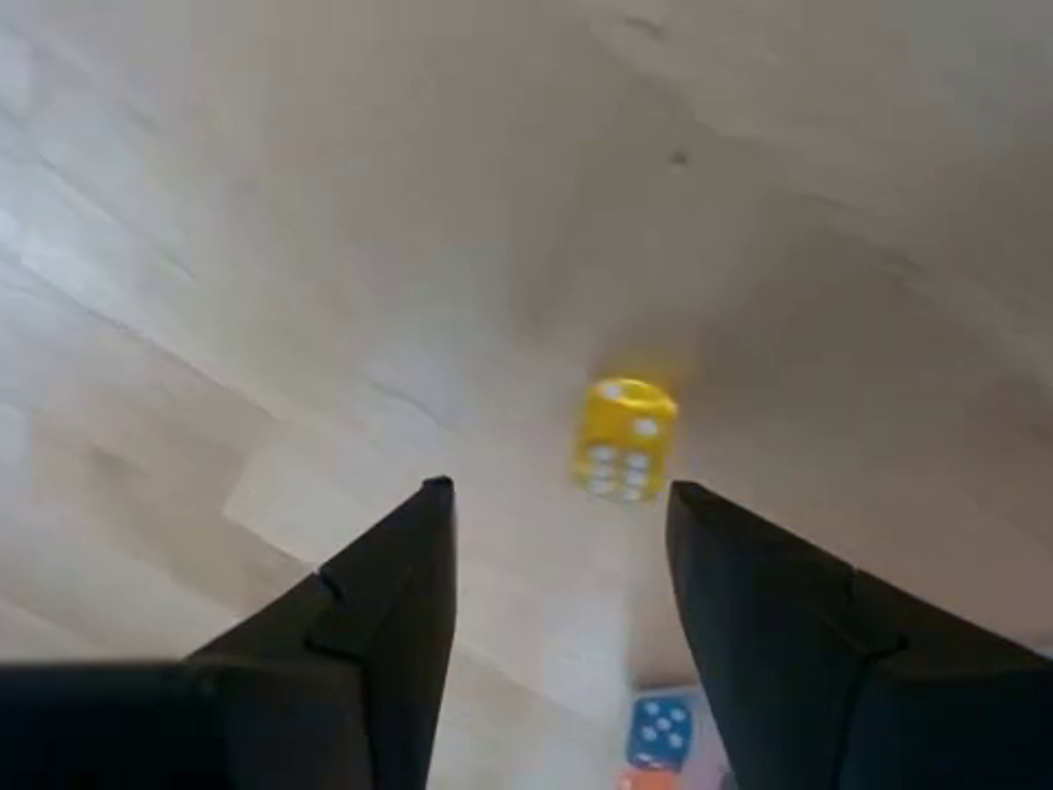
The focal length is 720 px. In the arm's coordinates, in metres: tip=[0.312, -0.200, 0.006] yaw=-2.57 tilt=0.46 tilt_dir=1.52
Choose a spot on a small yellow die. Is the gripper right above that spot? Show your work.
Small yellow die: pixel (624, 439)
Spot straight below the gripper: (588, 460)
Offset right in the picture ~ 0.005 m
Offset up in the picture ~ 0.005 m
Picture right, in the arm's axes = (cos(yaw), sin(yaw)) = (cos(-2.57), sin(-2.57)) = (-0.841, -0.541)
Picture up, in the arm's axes = (-sin(yaw), cos(yaw)) = (0.541, -0.841)
Move = offset right * picture right + offset up * picture up = 0.005 * (-0.841, -0.541) + 0.005 * (0.541, -0.841) = (-0.001, -0.007) m
Goal = tip + move = (0.312, -0.200) + (-0.001, -0.007) = (0.311, -0.207) m
Distance to move = sqrt((-0.001)**2 + (-0.007)**2) = 0.007 m
Lined up (within 0.02 m)? 0.007 < 0.02, so yes
